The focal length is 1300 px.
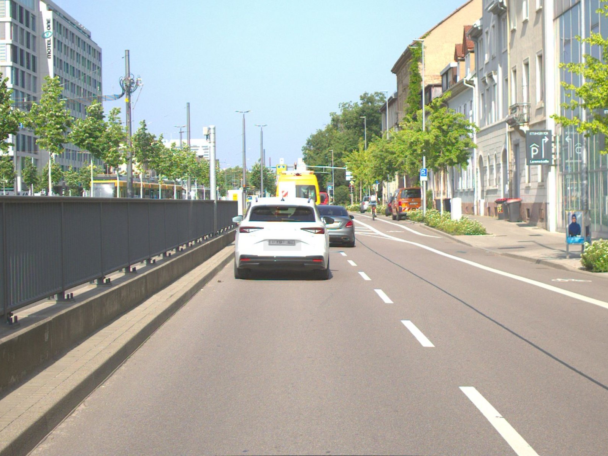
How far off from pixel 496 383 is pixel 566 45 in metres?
47.3

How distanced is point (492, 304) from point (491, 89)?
2398 inches

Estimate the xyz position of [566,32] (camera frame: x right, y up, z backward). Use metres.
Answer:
(11.35, 8.40, -56.16)

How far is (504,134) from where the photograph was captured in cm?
7315

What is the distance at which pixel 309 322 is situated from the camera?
16087 millimetres

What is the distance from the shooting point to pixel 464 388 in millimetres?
10515

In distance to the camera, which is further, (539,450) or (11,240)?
(11,240)

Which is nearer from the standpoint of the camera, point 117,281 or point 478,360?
point 478,360

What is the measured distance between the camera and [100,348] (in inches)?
466

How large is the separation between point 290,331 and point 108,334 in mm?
2750

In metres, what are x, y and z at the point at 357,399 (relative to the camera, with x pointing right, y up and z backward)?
(0.41, -1.30, -9.90)

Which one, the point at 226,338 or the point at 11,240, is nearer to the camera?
the point at 11,240

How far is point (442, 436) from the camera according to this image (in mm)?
8412

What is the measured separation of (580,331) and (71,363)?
276 inches

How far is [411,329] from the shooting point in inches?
603

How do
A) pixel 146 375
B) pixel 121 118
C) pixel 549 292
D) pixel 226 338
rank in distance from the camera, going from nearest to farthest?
pixel 146 375 → pixel 226 338 → pixel 549 292 → pixel 121 118

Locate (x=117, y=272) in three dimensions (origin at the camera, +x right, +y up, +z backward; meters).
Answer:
(-2.17, -0.52, -15.24)

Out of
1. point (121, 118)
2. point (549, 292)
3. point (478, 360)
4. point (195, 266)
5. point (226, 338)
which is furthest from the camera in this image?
point (121, 118)

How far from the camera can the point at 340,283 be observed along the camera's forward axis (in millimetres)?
23879

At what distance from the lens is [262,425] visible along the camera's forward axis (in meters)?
8.76

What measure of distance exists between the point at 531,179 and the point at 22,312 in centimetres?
5752

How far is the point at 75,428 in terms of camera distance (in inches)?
340

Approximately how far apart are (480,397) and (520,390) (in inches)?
23.8
